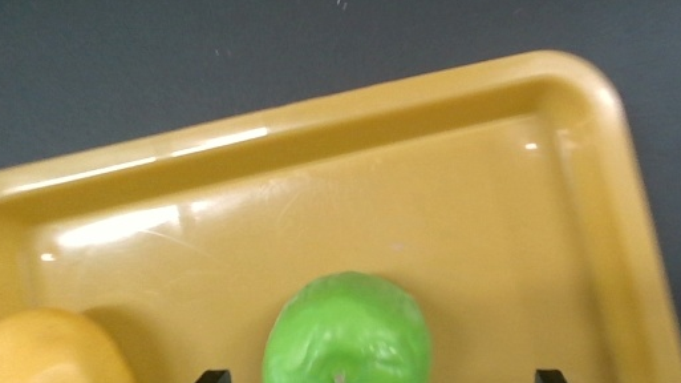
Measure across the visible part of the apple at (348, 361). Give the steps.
Physical size ≈ 6.3 cm
Opposite edges: (267, 345), (428, 377)
Size in pixels = √((428 - 267)² + (377 - 345)²) = 164 px
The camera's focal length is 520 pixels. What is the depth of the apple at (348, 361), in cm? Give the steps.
Depth = focal length · physical size / size in pixels = 520 · 6.3 / 164 = 20.0 cm
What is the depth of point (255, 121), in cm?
24.3
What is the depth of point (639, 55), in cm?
27.8
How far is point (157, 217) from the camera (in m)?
0.264
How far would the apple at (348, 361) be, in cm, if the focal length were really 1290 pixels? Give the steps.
Depth = focal length · physical size / size in pixels = 1290 · 6.3 / 164 = 49.6 cm
